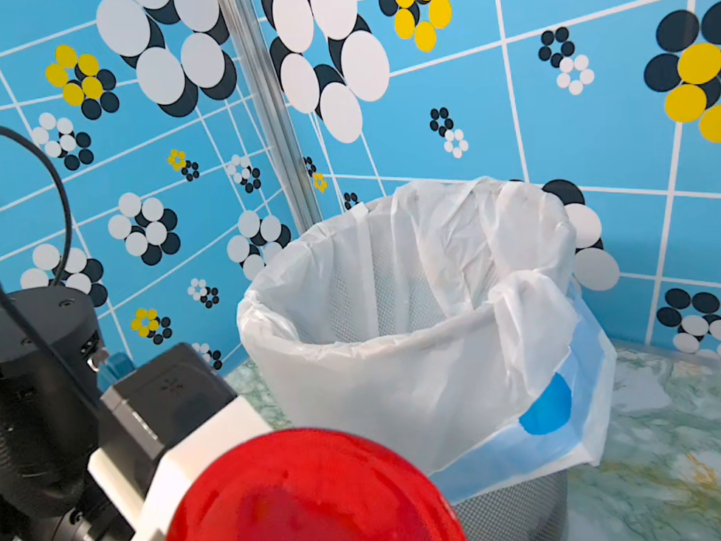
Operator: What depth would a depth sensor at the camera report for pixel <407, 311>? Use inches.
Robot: 19.7
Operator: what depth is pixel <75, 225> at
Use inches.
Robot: 27.0
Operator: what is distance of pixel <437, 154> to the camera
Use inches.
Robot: 28.5
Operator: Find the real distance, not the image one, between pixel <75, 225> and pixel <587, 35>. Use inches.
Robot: 26.7
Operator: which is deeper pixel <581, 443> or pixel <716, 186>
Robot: pixel <716, 186>
